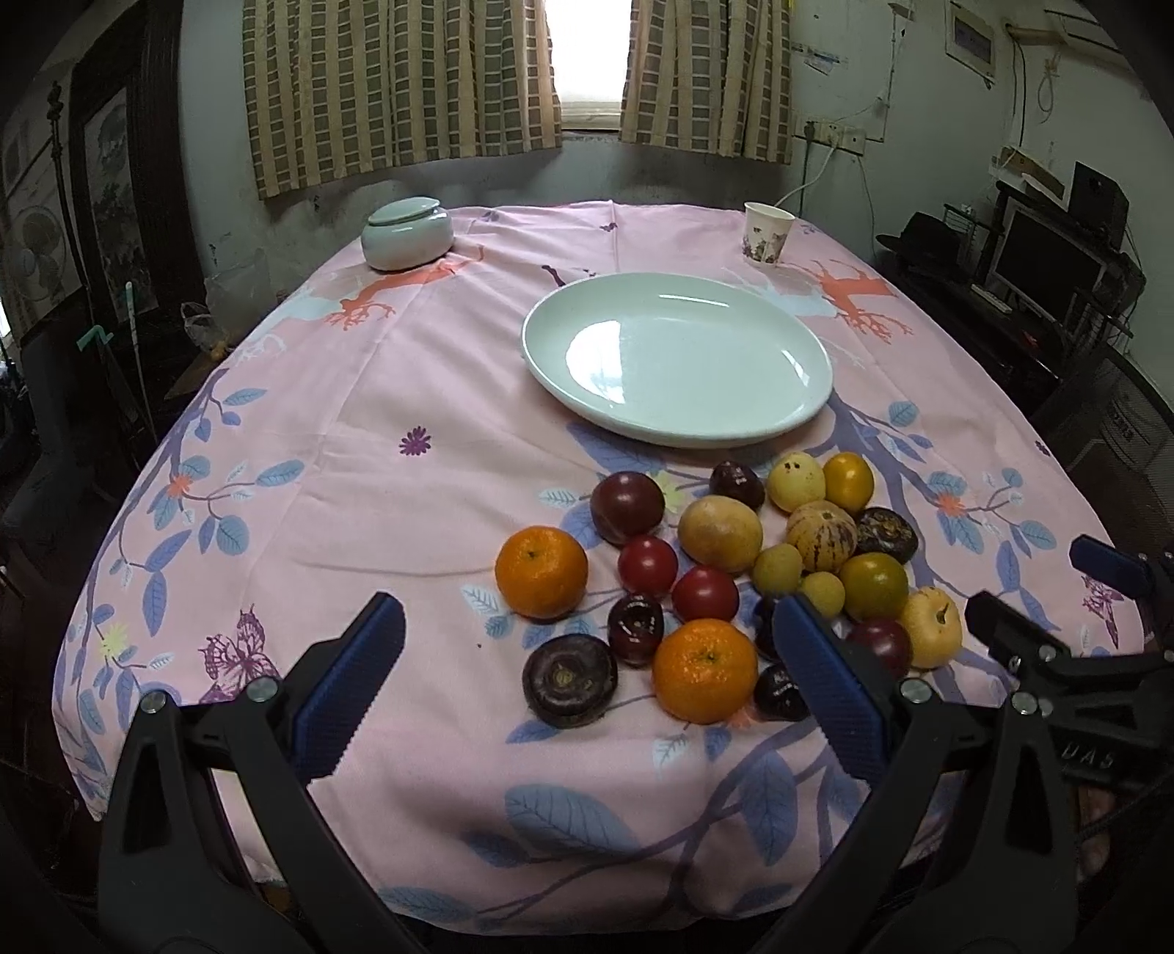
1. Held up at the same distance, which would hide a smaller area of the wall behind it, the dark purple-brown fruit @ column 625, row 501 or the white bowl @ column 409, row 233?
the dark purple-brown fruit
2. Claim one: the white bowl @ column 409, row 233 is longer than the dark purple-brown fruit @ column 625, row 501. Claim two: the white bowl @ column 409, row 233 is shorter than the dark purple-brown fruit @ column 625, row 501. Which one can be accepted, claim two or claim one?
claim one
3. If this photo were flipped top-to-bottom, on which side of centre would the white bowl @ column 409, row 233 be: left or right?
left
